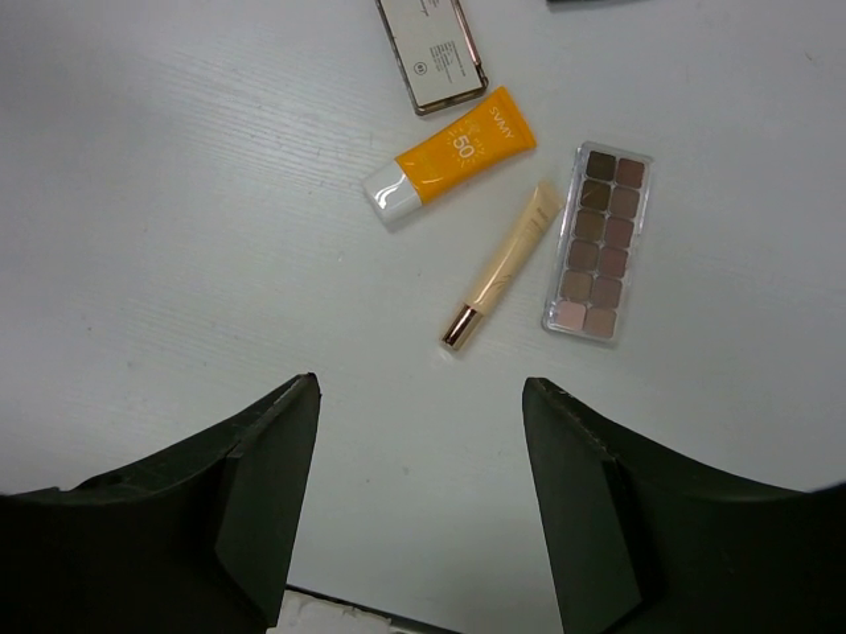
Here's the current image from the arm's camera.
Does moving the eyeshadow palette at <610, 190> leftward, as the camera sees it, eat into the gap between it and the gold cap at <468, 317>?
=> yes
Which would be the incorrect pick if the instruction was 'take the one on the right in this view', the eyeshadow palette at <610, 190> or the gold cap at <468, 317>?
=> the gold cap
